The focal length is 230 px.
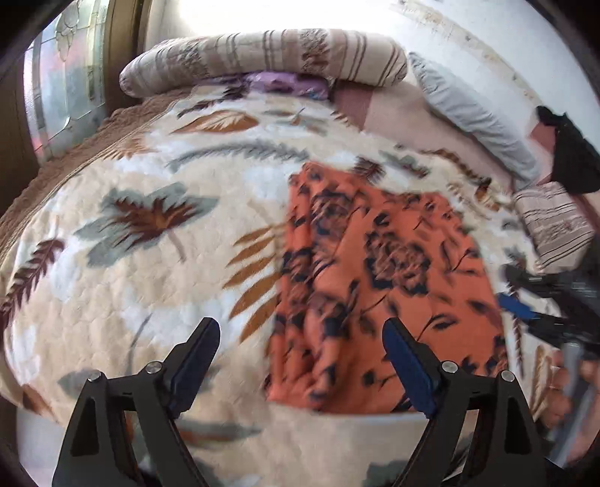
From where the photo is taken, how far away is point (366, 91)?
1.655 feet

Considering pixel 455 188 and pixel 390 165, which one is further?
pixel 455 188

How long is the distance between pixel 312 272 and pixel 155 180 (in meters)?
0.23

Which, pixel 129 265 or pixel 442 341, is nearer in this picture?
pixel 442 341

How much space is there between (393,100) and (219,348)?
2.312ft

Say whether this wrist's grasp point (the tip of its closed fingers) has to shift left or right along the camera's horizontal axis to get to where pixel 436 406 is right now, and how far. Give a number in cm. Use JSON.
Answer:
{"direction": "right", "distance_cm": 4.4}

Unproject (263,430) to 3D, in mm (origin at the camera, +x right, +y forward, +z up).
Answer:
(-24, 120, -115)

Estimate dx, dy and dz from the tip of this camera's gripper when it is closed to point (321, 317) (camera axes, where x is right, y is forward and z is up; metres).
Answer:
(0.013, 0.004, -0.001)

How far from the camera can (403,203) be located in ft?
0.80

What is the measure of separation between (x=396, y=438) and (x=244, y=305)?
0.17 meters

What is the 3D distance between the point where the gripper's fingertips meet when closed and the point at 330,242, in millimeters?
65

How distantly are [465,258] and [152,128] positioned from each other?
55.1 centimetres

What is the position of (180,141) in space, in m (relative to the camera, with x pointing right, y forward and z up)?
(-0.197, 0.313, 0.194)

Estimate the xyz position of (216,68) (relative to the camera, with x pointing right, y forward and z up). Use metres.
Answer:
(-0.202, 0.392, 0.459)

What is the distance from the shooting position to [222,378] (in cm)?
13.3

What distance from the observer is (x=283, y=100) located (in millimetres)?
481

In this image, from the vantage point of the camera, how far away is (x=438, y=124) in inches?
20.31

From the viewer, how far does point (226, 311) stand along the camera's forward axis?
0.17 metres

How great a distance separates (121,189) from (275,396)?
283 mm

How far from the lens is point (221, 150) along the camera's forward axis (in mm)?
312

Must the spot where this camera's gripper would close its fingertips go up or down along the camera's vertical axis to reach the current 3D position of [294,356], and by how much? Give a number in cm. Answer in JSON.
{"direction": "down", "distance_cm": 2.5}

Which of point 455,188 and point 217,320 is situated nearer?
point 217,320

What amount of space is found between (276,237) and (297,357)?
0.13 m

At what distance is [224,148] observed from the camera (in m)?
0.32

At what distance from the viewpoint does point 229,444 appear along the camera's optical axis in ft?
0.36

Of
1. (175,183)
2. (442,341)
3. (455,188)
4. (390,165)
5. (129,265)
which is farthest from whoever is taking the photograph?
(455,188)

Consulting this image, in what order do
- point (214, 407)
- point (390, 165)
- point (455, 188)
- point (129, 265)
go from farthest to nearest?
point (455, 188) → point (390, 165) → point (129, 265) → point (214, 407)
